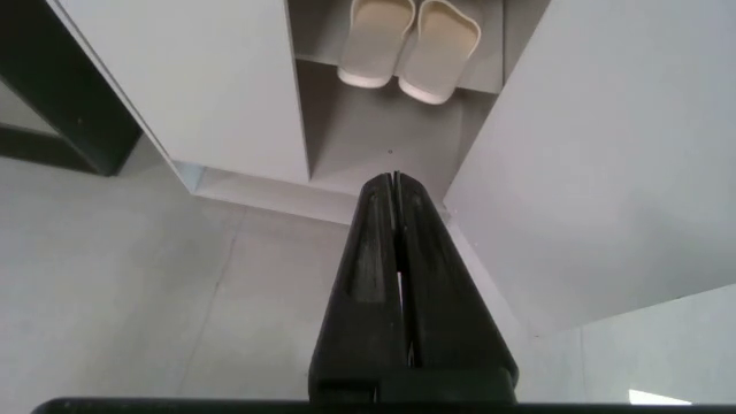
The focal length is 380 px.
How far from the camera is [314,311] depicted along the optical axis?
2.218ft

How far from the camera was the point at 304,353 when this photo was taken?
0.65 meters

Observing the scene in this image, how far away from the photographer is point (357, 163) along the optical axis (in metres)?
0.67

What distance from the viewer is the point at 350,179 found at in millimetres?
644

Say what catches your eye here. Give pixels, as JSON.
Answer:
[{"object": "open door", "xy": [622, 161]}]
